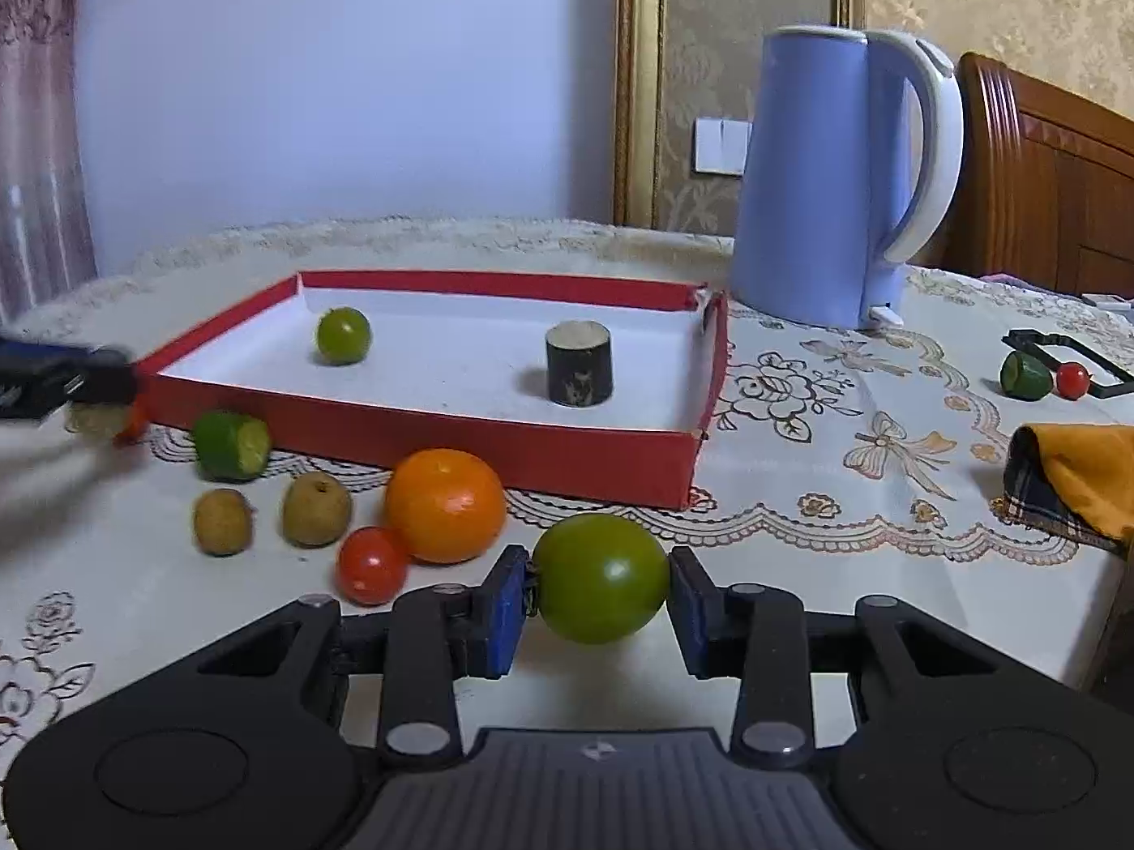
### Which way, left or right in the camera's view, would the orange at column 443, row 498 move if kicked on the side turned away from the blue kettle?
right

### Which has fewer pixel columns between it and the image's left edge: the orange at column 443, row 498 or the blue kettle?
the orange

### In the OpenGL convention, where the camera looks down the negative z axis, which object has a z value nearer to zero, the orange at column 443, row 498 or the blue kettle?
the orange

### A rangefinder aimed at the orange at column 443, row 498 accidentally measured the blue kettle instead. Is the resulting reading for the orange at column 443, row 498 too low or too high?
too high

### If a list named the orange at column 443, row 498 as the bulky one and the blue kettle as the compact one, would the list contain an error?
yes

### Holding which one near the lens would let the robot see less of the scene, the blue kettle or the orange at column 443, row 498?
the blue kettle

